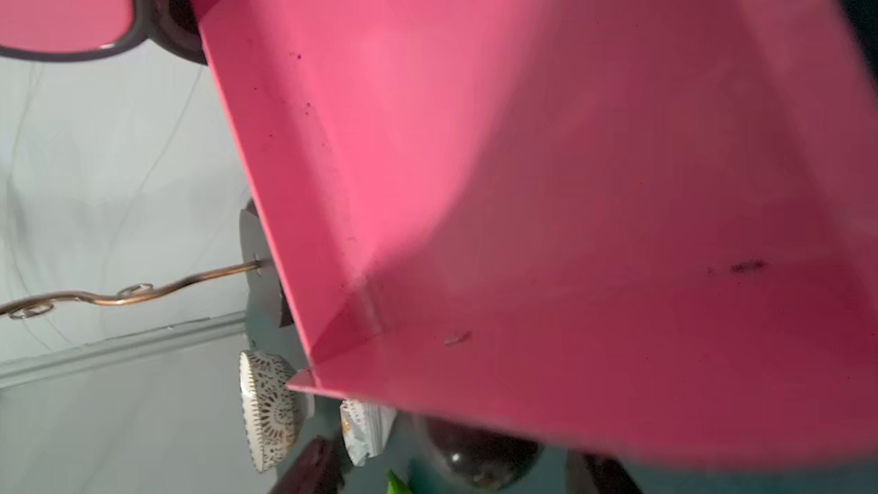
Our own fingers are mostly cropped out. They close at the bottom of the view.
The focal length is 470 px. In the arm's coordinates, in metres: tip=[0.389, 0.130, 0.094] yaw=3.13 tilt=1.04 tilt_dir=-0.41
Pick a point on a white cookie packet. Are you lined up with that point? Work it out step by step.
White cookie packet: at (365, 418)
Spot straight below the gripper: (675, 372)
Error right in the image ≈ -0.205 m
Error up in the image ≈ -0.109 m
Image right, in the arm's axes = (cos(yaw), sin(yaw)) = (cos(3.13), sin(3.13)) = (-1.000, 0.012)
Image up, in the arm's axes = (-sin(yaw), cos(yaw)) = (-0.012, -1.000)
Move = error right × image right + error up × image up = -0.205 × (-1.000, 0.012) + (-0.109) × (-0.012, -1.000) = (0.206, 0.107) m
New position = tip + move = (0.389, 0.130) + (0.206, 0.107) = (0.595, 0.237) m
Length of the move = √(0.206² + 0.107²) = 0.232 m
Lined up (within 0.02 m)? 0.232 ≥ 0.02, so no
